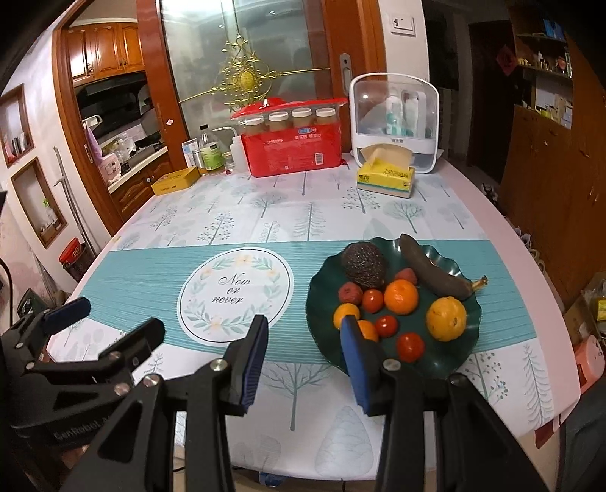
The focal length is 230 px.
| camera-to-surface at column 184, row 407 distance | 6.6 centimetres |
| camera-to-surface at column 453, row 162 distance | 242.2 centimetres |
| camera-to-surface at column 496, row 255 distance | 33.3 centimetres |
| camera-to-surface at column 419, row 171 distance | 59.2 centimetres |
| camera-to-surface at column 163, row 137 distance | 75.6 centimetres |
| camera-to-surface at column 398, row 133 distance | 53.2 centimetres |
